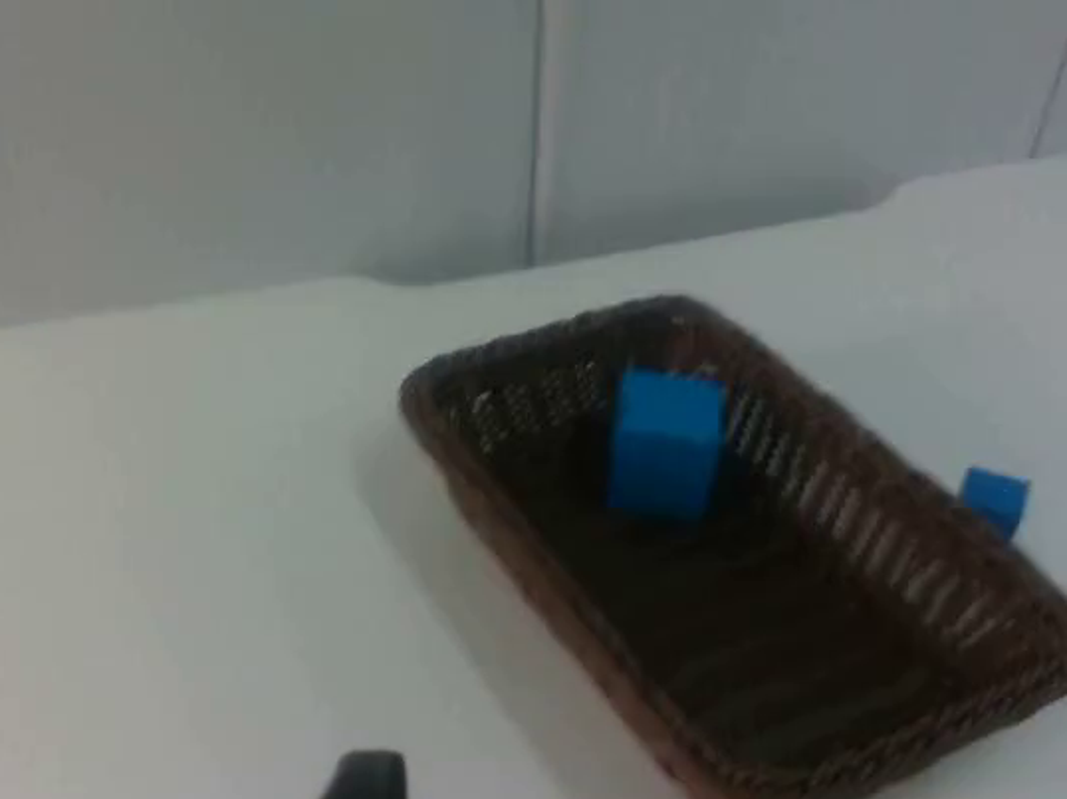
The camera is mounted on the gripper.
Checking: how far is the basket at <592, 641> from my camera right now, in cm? 48.9 centimetres
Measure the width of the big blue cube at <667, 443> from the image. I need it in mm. 53 millimetres
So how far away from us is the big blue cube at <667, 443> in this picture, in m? 0.574 metres
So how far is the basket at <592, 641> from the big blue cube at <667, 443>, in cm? 12.8 centimetres
